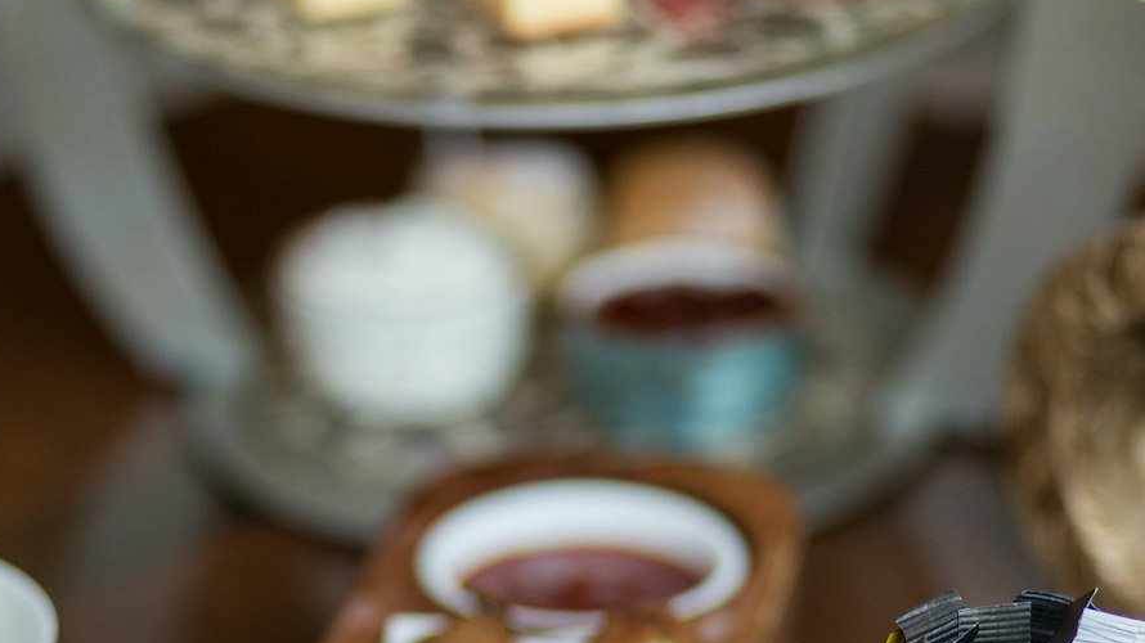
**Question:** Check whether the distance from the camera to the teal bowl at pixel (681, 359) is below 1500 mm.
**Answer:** Yes.

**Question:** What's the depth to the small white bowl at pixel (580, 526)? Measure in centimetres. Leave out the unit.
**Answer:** 84.8

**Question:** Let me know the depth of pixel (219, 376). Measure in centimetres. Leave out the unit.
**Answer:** 107.6

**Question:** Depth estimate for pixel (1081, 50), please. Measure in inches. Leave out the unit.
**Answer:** 35.7

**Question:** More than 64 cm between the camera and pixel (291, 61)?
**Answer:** Yes.

